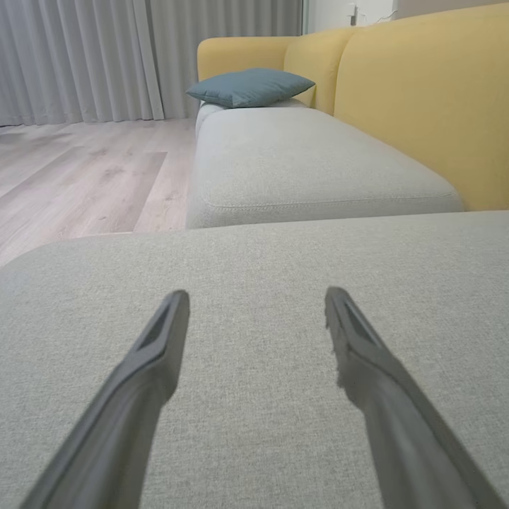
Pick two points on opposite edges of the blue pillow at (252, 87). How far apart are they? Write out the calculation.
Actual span: about 65.0 cm
Edge pixels: (188, 90), (314, 85)
Span in pixels = sqrt((314 - 188)^2 + (90 - 85)^2) = 126 px
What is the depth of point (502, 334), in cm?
27.1
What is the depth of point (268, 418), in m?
0.22
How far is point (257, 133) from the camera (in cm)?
101.3
